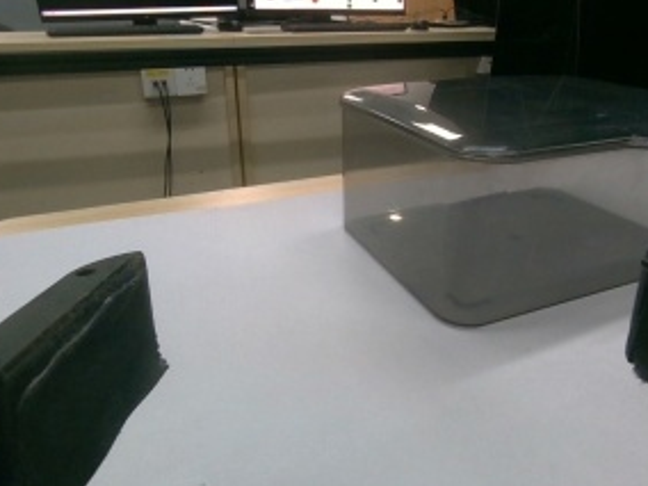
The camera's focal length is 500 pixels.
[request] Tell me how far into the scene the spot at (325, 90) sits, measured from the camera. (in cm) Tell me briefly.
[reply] The estimated depth of the spot at (325, 90) from the camera is 158.3 cm.
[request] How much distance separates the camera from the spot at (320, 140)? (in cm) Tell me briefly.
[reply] From where the picture was taken, the spot at (320, 140) is about 165.5 cm away.
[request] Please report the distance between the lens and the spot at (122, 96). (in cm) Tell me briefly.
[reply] The distance from the camera to the spot at (122, 96) is 133.7 cm.
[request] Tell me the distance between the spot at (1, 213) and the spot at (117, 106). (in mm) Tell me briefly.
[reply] The Euclidean distance from the spot at (1, 213) to the spot at (117, 106) measures 421 mm.
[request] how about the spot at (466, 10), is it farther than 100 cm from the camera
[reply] yes
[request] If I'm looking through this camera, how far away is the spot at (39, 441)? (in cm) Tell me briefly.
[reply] Seen from the camera, the spot at (39, 441) lies at a depth of 6.2 cm.
